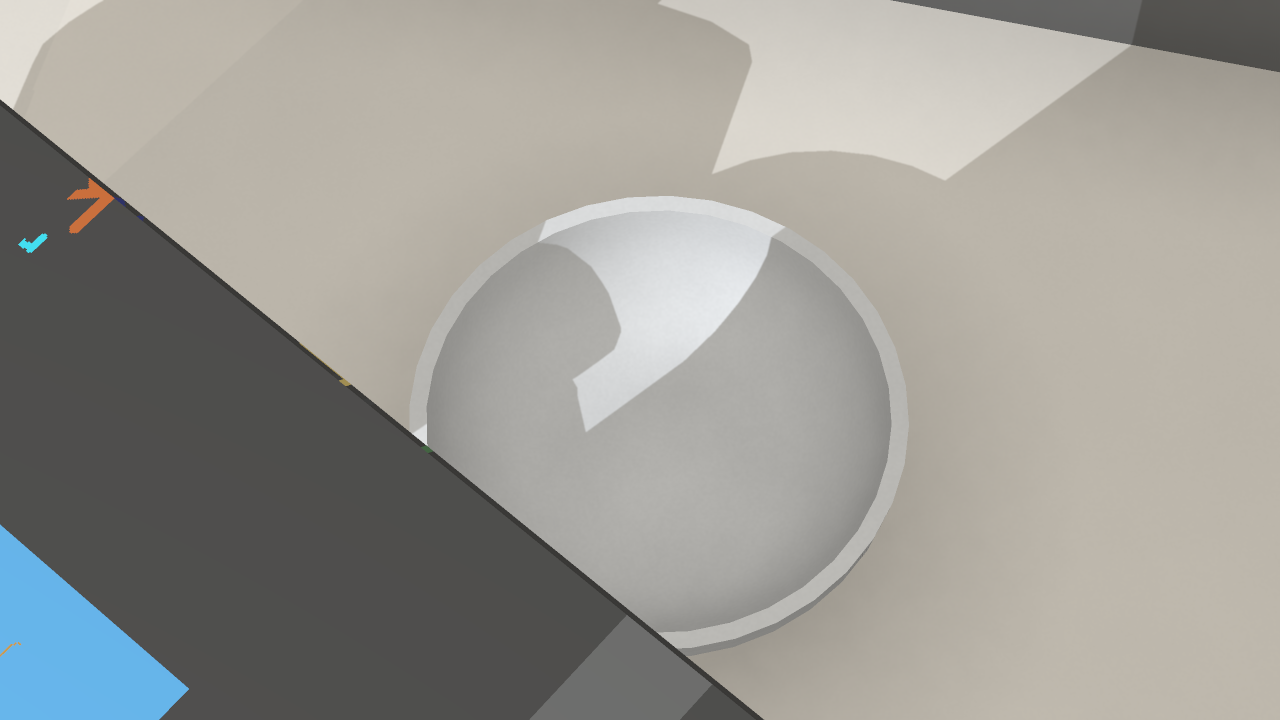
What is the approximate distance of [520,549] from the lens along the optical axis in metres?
0.343

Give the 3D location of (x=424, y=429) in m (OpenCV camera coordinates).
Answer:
(-0.037, 0.012, 0.553)

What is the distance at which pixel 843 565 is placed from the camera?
1.774ft

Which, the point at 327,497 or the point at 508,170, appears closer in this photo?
the point at 327,497

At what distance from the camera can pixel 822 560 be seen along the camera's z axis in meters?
0.556

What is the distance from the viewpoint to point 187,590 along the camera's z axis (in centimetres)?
34.1

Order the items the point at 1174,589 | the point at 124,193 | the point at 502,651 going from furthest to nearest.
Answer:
the point at 124,193, the point at 1174,589, the point at 502,651

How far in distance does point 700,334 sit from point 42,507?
0.825 ft

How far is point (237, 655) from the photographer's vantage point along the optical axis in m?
0.338

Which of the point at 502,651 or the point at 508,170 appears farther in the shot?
the point at 508,170

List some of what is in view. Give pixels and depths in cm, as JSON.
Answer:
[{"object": "bowl", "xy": [674, 409], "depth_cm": 58.1}]

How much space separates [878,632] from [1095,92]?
0.391ft

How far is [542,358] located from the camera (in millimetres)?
581

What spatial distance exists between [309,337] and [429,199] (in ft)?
0.118

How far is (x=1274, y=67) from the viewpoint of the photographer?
2.013 ft

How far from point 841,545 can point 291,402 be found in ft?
0.715

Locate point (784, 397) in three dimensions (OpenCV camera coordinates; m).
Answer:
(0.026, 0.007, 0.579)

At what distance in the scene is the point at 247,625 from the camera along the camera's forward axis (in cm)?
34.0
